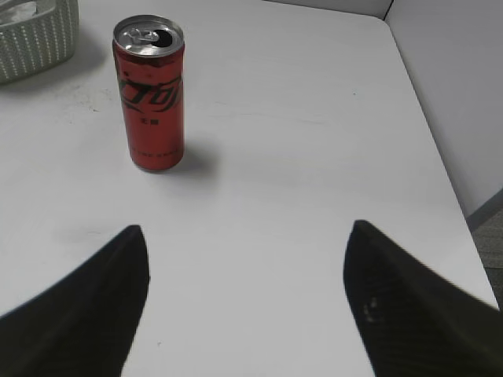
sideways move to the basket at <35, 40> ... Left by 9 inches.
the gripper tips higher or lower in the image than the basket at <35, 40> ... Lower.
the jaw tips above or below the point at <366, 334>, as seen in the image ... Above.
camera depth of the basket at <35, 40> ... 17 inches.
